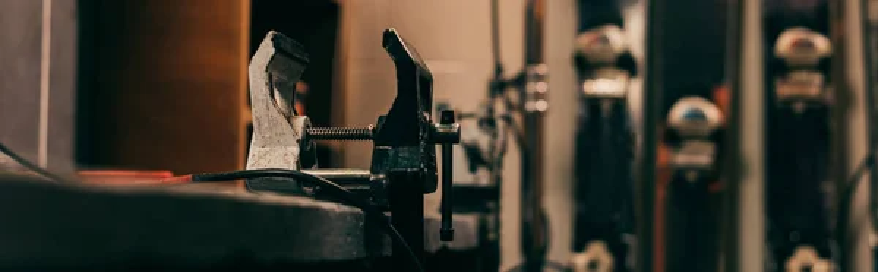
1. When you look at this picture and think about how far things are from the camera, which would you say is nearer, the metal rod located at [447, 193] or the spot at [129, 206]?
The spot at [129, 206].
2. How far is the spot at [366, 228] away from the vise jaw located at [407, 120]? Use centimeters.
11.5 cm.
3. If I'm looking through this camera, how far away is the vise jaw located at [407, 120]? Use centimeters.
111.0 cm.
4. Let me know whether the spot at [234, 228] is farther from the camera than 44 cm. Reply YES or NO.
YES.
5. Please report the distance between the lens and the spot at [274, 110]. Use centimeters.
120.9 cm.
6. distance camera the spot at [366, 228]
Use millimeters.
1039 mm.
